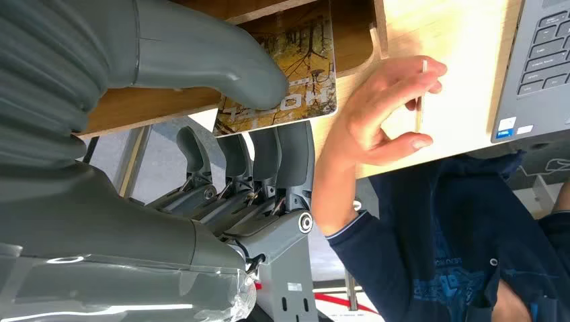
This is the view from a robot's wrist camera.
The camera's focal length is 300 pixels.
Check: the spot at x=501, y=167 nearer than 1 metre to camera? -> Yes
